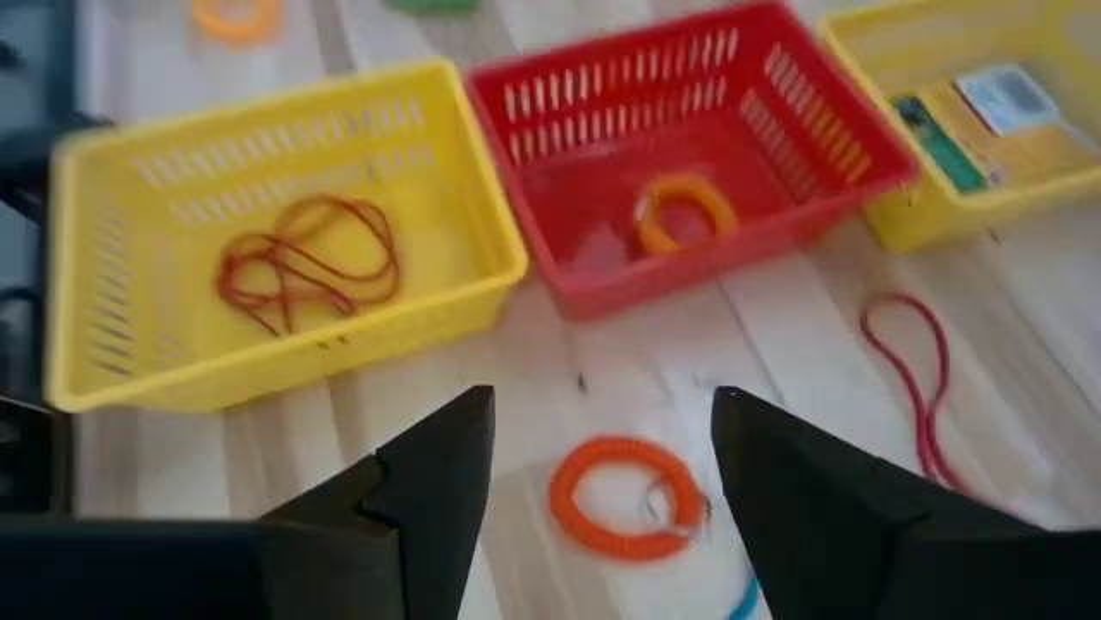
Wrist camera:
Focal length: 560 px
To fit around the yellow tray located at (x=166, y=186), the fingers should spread 0.152 m.
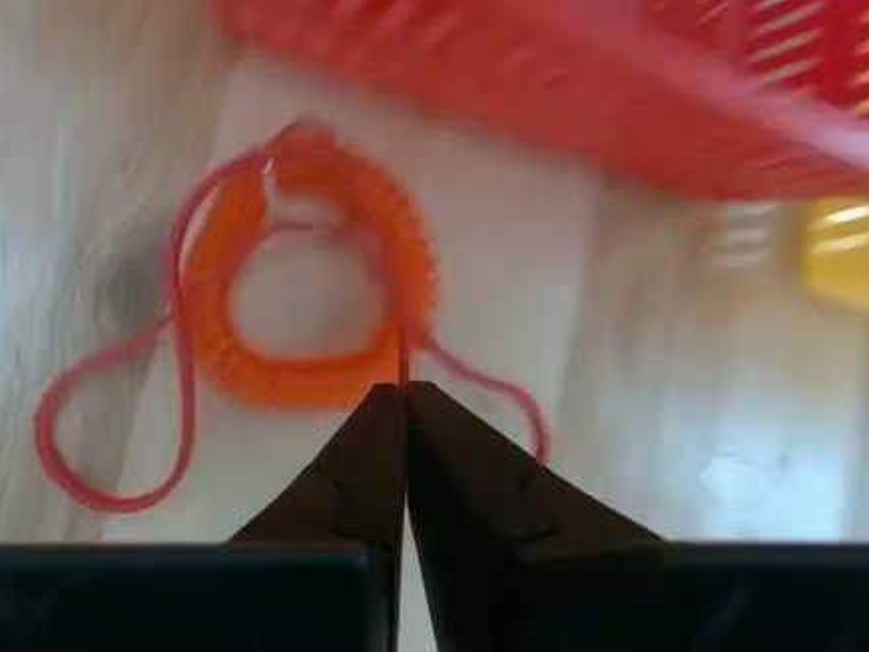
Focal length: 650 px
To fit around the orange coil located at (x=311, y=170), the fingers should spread 0.046 m.
